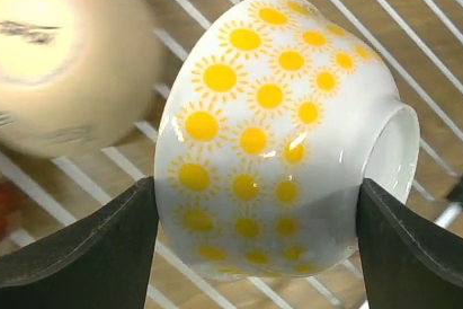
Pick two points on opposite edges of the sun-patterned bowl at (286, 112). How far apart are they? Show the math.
Real span ≈ 10.0 cm
Edge pixels: (172, 249), (371, 49)
Apparent span = √((371 - 172)² + (249 - 49)²) = 282 px
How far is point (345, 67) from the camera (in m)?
0.149
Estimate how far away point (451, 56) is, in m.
0.351
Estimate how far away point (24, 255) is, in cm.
8.8
